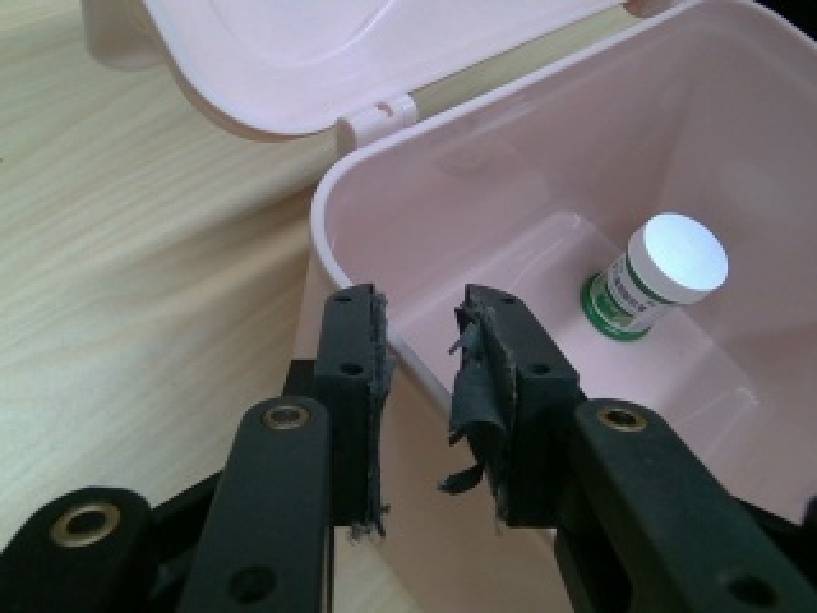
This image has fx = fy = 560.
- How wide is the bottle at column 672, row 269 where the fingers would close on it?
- around 3.1 centimetres
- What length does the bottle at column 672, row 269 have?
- around 6.5 centimetres
